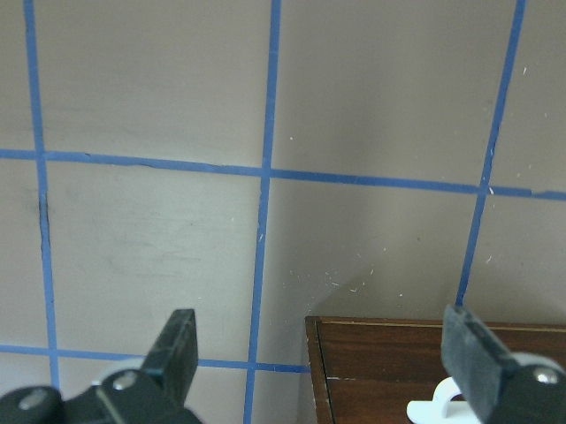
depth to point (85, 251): 46.3 cm.
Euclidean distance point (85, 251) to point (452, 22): 45.9 cm.
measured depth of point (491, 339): 11.5 cm.
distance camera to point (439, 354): 42.3 cm.
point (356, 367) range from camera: 39.1 cm.
